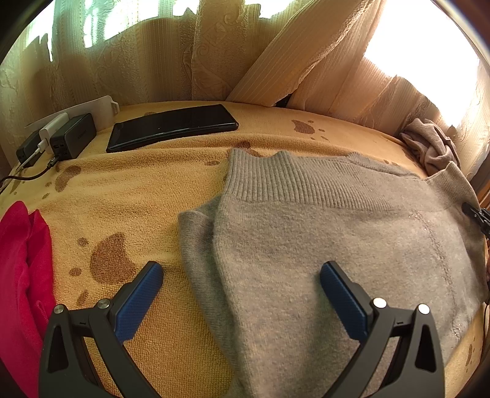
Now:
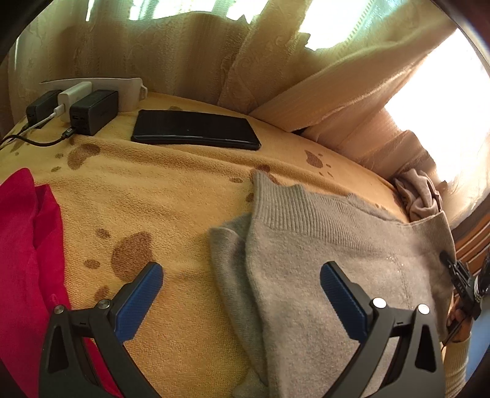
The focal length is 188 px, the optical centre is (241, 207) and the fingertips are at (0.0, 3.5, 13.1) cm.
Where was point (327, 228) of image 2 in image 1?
[323, 190]
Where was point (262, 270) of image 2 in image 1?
[235, 251]
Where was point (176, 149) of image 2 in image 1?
[148, 149]
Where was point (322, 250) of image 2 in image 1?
[320, 217]
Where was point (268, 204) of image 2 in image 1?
[244, 177]
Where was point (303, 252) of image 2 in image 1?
[293, 223]
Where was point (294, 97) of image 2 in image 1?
[261, 68]
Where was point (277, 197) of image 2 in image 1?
[257, 169]
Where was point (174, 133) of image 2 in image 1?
[146, 134]
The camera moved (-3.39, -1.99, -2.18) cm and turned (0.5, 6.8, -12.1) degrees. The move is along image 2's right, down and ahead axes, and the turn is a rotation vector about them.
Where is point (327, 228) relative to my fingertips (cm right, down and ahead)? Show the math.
In image 1: (323, 190)
Lens distortion: too large to triangulate
Depth by eye ≈ 16.7 cm
Right of the camera ≈ 8.4 cm
Down from the camera ≈ 2.0 cm
Offset = (right, down, depth) − fingertips = (8.4, 2.0, 16.7) − (0.0, 3.5, 13.1) = (8.4, -1.5, 3.6) cm
Between the fingers? no
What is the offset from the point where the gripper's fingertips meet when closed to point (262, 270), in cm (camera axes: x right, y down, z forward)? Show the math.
In image 1: (235, 251)
Lens distortion: small
Corrected for the turn = (235, 251) rotated by (-0.5, -6.8, 12.1) degrees = (203, 249)
Shift in x = 203 − 262 = -59 px
Pixels from centre = 203 − 241 = -38 px
Depth = (focal length × move right − pixels from centre × move ahead) / shift = (188 × (-3.39) − (-38) × (-2.18)) / (-59) = (-637.32 − 82.84) / (-59) = -720.16 / (-59) = 12.2 cm
Right of the camera ≈ 1.5 cm
Down from the camera ≈ 4.3 cm
Offset = (right, down, depth) − fingertips = (1.5, 4.3, 12.2) − (0.0, 3.5, 13.1) = (1.5, 0.8, -0.9) cm
Between the fingers? yes
